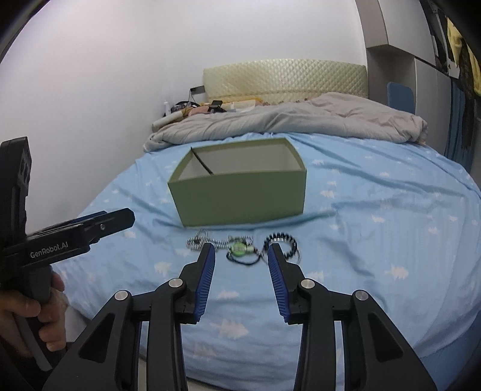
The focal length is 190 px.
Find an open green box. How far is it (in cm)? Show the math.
Position in the image: (240, 198)
Opposite edges: (168, 189), (306, 177)
Span in the image = √((306 − 168)² + (189 − 177)²) = 139 px
True span ≈ 23.8 cm
Depth = focal length × true span / span in the image = 190 × 23.8 / 139 = 32.5 cm
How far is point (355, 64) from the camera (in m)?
1.23
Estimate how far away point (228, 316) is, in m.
0.20
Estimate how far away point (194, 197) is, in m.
0.32
